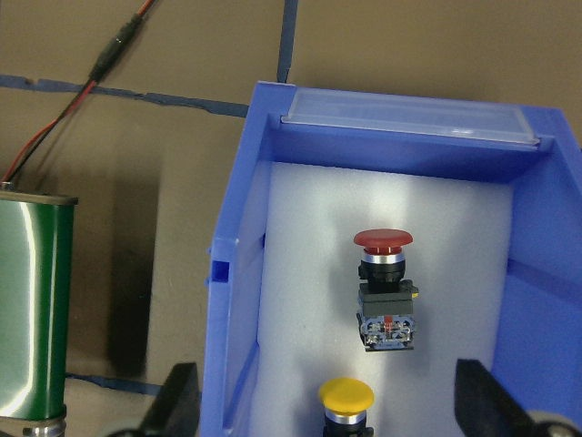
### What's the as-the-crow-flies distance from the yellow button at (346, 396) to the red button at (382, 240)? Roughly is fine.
~11 centimeters

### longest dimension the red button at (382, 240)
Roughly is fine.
~4 centimeters

